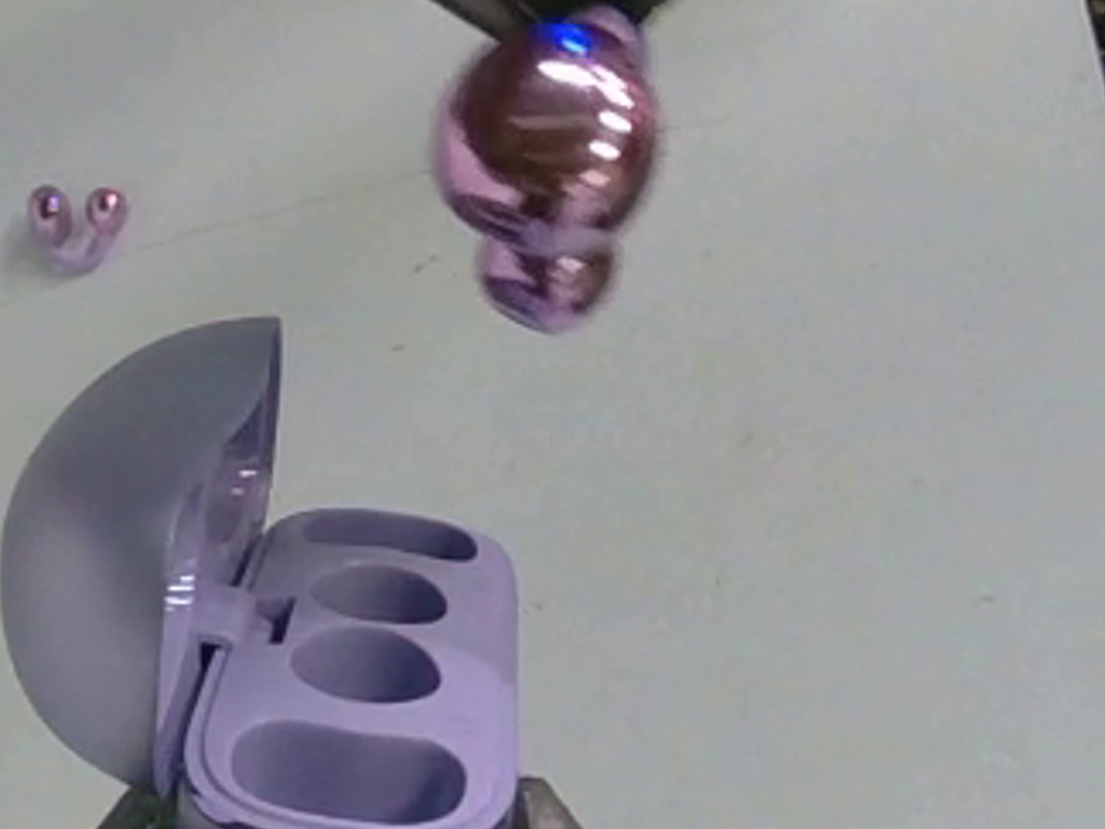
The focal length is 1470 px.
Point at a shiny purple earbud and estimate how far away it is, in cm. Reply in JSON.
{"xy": [550, 104], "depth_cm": 11.6}
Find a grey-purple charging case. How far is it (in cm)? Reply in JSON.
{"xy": [271, 666], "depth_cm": 12.7}
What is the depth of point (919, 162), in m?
0.39
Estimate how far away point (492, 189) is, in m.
0.12
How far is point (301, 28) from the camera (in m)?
0.46
